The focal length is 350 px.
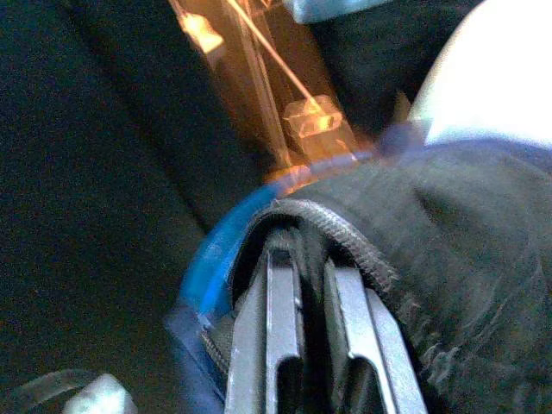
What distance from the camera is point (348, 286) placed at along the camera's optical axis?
0.078 meters

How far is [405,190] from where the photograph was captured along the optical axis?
4.07 inches

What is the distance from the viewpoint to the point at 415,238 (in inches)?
3.50

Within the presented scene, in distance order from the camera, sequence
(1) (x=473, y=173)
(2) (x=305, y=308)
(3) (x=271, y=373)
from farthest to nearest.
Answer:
(1) (x=473, y=173), (2) (x=305, y=308), (3) (x=271, y=373)

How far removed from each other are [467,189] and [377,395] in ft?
0.226

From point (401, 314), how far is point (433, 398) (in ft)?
0.057

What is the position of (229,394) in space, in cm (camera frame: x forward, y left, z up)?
(6.3, 0.9, -3.4)

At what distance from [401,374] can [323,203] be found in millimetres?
46

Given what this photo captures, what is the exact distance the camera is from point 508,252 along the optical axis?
0.093 metres

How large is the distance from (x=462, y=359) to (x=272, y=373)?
4.6 cm

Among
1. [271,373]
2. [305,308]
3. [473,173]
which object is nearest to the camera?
[271,373]

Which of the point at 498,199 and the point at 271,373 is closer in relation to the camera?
the point at 271,373

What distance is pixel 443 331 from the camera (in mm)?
79

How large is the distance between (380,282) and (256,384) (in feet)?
0.114

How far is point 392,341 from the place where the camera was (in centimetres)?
6.8

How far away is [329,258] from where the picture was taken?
8.8cm

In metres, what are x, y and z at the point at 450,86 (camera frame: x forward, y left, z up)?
(0.365, -0.181, 0.122)

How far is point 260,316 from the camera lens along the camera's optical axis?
74 mm

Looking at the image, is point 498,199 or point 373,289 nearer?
point 373,289

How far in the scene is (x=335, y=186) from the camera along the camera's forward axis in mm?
104

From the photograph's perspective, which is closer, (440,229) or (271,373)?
(271,373)

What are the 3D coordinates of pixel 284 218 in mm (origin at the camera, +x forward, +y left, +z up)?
(104, -2, -5)
